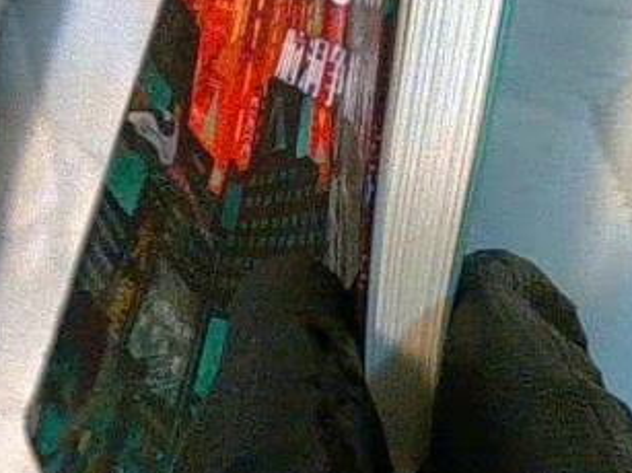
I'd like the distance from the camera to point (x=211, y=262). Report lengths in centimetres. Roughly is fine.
17 cm
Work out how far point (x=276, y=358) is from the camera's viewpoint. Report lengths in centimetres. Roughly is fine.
7 cm
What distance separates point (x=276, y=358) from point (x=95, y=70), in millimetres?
192 mm
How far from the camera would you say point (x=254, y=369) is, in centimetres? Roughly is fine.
7 cm
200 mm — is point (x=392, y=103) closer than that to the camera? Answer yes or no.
yes
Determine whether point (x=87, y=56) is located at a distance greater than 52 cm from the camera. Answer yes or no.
no
